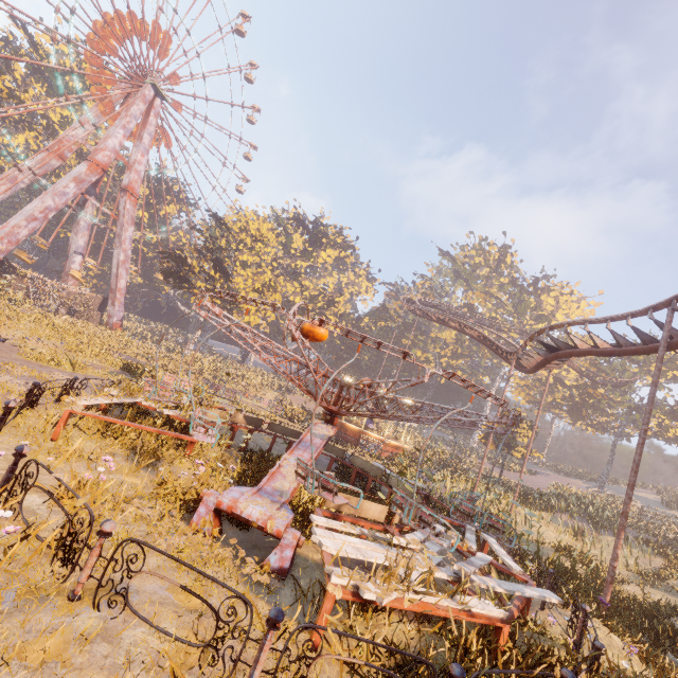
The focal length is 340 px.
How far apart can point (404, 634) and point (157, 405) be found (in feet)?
27.6

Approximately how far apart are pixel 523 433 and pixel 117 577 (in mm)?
37960

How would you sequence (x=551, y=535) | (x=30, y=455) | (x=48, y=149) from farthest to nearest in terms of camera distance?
(x=48, y=149), (x=551, y=535), (x=30, y=455)

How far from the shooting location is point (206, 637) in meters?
3.64

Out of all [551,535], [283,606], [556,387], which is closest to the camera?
[283,606]

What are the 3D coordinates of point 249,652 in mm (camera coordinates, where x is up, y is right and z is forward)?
(-3405, -974, 3688)

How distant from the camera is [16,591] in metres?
3.22

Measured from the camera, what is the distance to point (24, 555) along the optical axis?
3.57 metres

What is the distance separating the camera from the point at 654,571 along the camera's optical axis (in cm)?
1758

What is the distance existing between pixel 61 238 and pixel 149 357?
69920 millimetres

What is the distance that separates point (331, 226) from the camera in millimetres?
55062

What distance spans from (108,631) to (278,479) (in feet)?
12.3

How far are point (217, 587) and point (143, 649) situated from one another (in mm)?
1333

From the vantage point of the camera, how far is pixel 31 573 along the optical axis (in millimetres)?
3531

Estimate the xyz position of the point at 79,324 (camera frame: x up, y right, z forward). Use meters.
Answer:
(1.47, -26.65, 34.88)

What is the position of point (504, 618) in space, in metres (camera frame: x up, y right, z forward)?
(-4.30, 2.55, 5.22)

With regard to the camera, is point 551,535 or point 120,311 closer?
point 551,535

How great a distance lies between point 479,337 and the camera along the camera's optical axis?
2714 cm

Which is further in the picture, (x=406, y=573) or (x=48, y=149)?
(x=48, y=149)

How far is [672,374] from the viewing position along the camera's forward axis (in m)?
41.0

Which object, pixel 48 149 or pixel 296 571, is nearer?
pixel 296 571

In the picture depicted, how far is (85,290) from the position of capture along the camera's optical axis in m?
38.7

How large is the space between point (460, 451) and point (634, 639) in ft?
136
